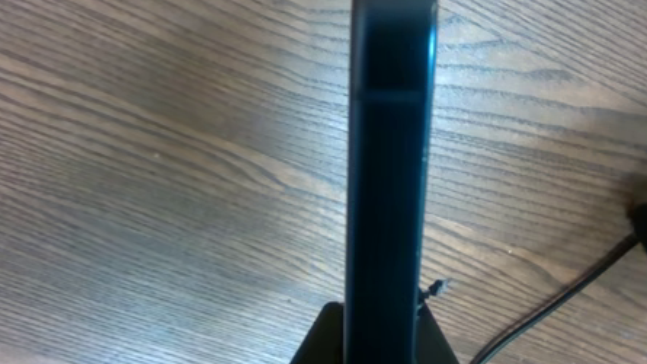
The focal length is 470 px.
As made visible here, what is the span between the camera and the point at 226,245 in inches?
11.57

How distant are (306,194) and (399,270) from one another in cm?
23.0

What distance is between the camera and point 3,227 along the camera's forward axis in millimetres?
280

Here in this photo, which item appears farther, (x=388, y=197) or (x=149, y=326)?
(x=149, y=326)

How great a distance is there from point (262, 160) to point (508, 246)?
0.172 meters

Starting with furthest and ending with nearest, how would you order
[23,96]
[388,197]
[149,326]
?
1. [149,326]
2. [23,96]
3. [388,197]

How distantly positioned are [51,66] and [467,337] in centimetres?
30.6

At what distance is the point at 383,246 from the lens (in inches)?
2.45

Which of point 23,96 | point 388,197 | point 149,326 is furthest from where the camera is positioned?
point 149,326

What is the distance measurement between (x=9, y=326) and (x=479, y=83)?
1.039 feet

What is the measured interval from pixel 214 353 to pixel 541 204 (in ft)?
0.766

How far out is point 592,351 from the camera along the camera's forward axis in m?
0.335

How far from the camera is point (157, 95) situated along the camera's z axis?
0.273m

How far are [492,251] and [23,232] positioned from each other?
0.286m

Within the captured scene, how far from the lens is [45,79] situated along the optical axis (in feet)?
0.874

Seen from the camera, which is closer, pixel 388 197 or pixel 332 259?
pixel 388 197

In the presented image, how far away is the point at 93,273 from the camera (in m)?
0.290

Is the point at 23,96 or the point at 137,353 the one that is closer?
the point at 23,96

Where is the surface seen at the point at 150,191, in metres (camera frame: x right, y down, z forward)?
(-0.100, 0.005, 0.283)

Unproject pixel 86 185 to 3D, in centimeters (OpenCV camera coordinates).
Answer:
(-13.5, 0.2, 28.0)

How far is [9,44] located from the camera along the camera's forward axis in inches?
10.28

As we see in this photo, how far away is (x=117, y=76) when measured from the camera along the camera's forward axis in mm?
269

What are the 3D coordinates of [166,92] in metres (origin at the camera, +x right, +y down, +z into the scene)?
(-0.089, -0.051, 0.273)
